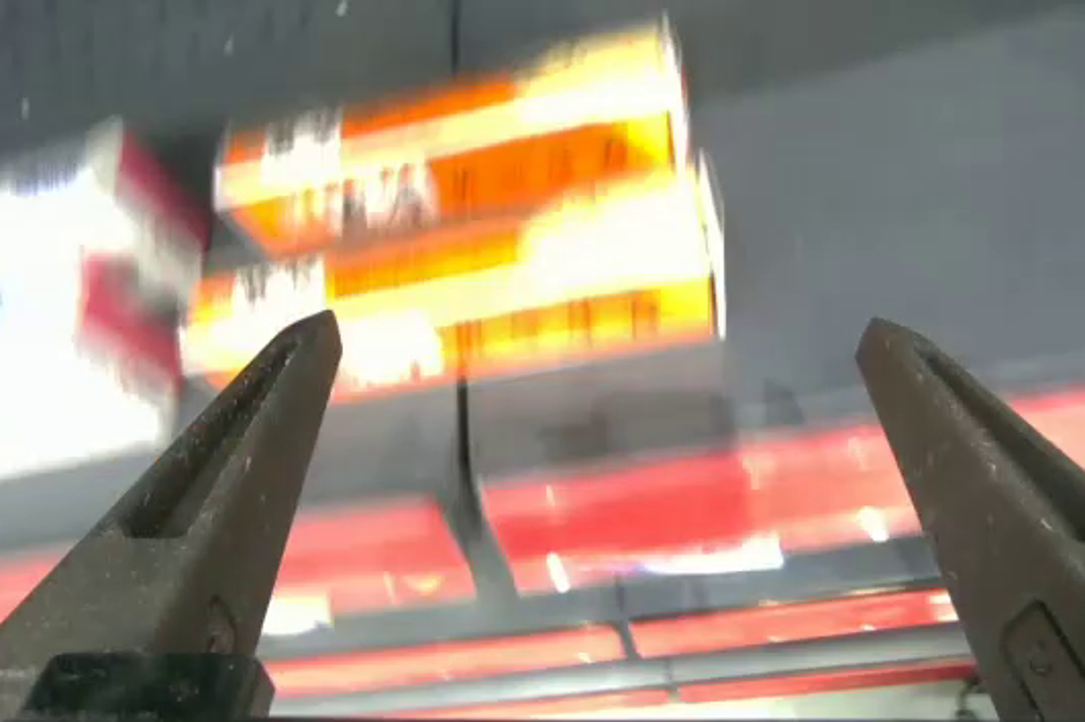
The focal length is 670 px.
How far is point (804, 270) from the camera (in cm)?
23.9
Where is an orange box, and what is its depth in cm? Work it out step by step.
Position in the image: (580, 282)
Opposite edges: (183, 343), (721, 248)
Size in the image = √((721 - 183)² + (343 - 248)²) = 546 px
Real size ≈ 18.9 cm
Depth = focal length · real size / size in the image = 670 · 18.9 / 546 = 23.2 cm
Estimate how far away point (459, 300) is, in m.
0.221
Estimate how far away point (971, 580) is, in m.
0.088
